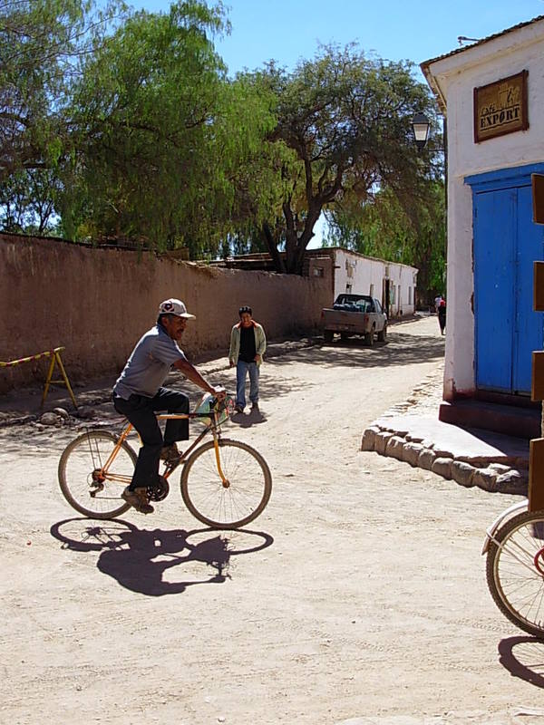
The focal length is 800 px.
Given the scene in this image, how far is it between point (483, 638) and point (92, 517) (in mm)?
3396

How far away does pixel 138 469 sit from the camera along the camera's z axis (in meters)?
5.93

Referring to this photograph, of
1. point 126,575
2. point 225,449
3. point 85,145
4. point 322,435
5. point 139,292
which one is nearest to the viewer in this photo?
point 126,575

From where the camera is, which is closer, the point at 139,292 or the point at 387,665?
the point at 387,665

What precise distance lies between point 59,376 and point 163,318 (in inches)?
348

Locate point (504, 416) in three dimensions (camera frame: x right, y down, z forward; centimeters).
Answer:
(247, 57, 852)

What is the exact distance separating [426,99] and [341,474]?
21098mm

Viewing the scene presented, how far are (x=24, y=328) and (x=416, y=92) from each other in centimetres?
1769

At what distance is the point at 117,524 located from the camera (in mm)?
6266

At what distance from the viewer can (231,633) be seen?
4.16 metres

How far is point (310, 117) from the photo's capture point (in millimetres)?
26609

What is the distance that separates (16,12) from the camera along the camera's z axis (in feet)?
42.8

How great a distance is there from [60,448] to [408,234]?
25492 mm

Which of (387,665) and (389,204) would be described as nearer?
(387,665)

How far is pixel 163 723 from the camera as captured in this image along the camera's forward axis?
3223mm

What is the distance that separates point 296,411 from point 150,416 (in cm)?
638

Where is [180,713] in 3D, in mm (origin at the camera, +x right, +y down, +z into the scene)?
(-374, 1443, 3299)

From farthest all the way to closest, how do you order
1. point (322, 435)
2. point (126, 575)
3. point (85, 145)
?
point (85, 145)
point (322, 435)
point (126, 575)

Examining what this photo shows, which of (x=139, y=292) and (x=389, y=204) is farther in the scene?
(x=389, y=204)

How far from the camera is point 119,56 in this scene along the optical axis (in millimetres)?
14344

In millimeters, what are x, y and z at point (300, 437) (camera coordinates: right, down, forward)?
(360, 942, 10117)

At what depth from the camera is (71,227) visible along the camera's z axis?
14.4 meters

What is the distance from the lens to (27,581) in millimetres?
4977
